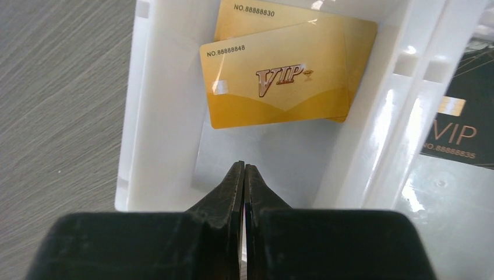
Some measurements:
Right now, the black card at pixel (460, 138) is 11 centimeters from the gripper tips.
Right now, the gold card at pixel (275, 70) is 6 centimeters from the gripper tips.
